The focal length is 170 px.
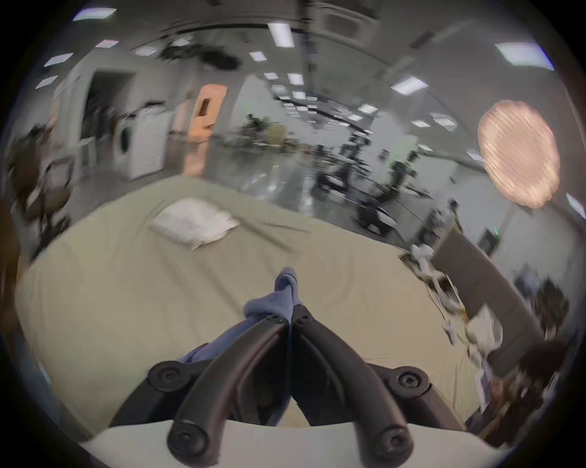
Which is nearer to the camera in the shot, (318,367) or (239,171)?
(318,367)

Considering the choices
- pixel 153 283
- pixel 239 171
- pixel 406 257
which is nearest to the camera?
pixel 153 283

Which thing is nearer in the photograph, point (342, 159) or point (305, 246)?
point (305, 246)

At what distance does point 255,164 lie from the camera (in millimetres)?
4023

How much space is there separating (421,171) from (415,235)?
142.0cm

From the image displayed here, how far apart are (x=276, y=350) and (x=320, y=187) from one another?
4.067 meters

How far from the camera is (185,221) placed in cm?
52.1

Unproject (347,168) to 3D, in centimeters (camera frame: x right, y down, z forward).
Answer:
(130.0, -159.7, 381.5)

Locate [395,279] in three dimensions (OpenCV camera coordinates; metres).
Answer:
(0.499, 0.221, 0.739)

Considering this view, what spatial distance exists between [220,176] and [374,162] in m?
4.902

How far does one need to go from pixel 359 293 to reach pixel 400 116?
21.872 feet

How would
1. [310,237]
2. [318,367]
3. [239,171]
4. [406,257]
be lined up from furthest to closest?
[239,171] → [406,257] → [310,237] → [318,367]

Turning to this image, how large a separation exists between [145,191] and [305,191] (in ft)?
9.826

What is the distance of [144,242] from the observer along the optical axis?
0.405 metres

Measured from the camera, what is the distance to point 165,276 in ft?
1.170

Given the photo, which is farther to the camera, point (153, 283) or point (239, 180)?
point (239, 180)

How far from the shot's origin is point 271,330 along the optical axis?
0.262 ft

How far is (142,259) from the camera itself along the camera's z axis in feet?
1.175

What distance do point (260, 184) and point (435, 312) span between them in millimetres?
2830

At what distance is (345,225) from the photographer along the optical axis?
101.44 inches

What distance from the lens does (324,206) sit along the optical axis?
118.36 inches

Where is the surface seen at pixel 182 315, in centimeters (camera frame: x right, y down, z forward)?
(-24.1, 17.8, 30.1)

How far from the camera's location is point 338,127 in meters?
6.023
